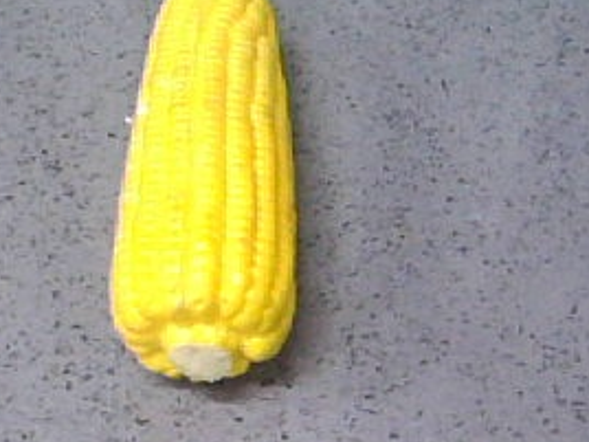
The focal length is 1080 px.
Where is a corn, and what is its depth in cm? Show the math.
Pixel: (205, 231)
Endpoints: (128, 164), (291, 164)
Size in pixels = 291 - 128 = 163 px
Real size ~ 4.7 cm
Distance = focal length * real size / size in pixels = 1080 * 4.7 / 163 = 31.1 cm
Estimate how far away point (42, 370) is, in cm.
31.0
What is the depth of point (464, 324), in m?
0.326
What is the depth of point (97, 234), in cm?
34.4
